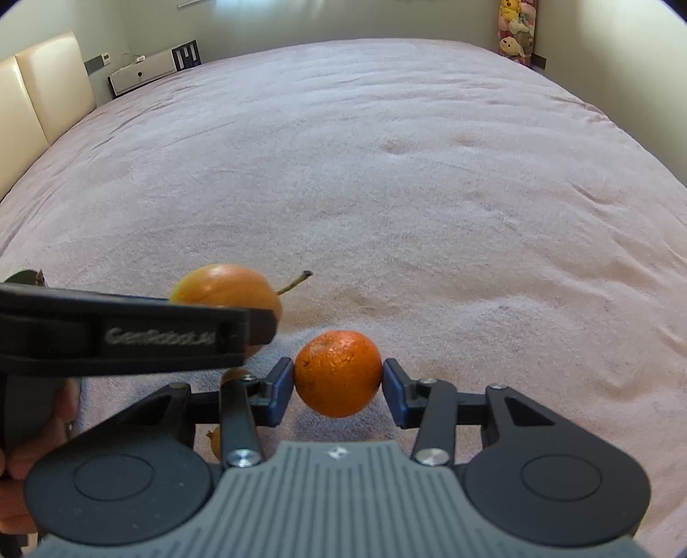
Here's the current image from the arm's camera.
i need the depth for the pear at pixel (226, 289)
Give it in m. 0.16
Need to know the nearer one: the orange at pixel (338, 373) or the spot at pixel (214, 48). orange at pixel (338, 373)
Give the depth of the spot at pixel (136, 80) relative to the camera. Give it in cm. 129
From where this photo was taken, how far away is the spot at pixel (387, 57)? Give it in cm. 76
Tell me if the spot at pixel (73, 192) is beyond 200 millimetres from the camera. yes
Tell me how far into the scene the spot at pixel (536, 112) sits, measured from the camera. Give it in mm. 482
